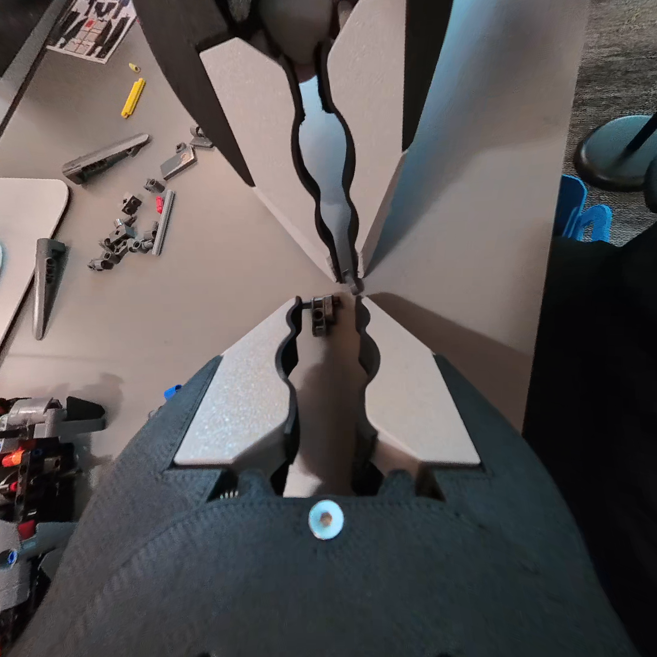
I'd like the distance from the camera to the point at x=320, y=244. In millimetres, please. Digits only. 131
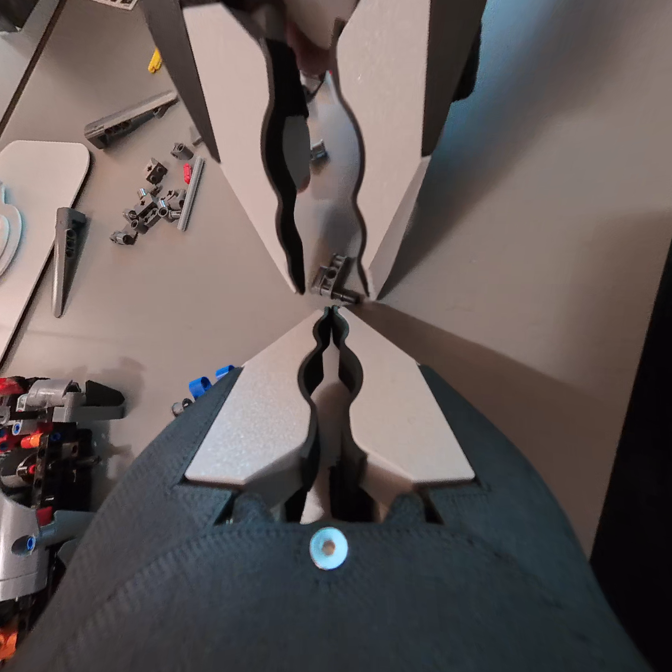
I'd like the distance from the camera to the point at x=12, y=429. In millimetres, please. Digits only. 185
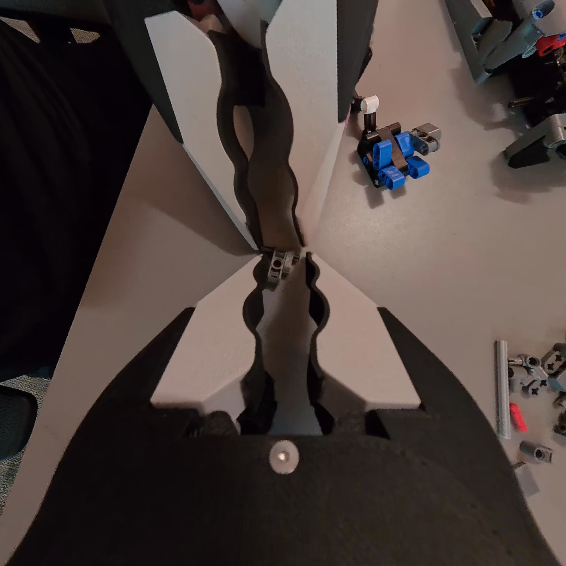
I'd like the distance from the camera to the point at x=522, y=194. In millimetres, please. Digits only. 168
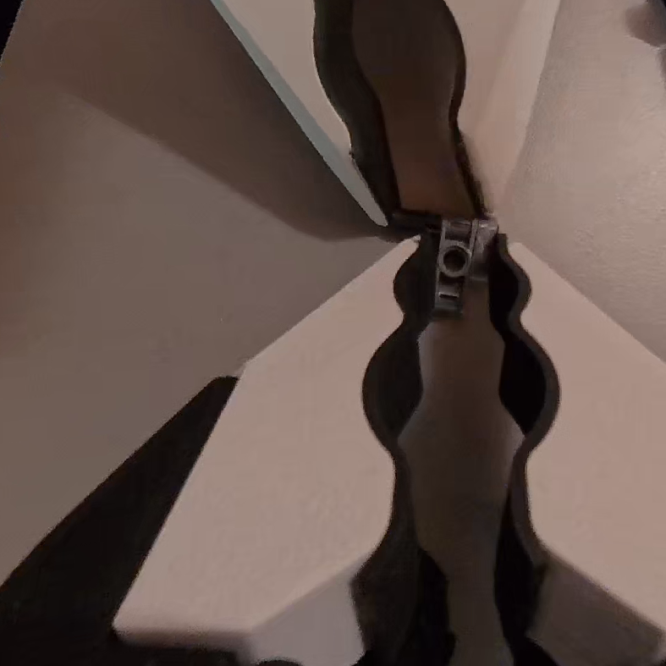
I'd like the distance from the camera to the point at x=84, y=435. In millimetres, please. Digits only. 161
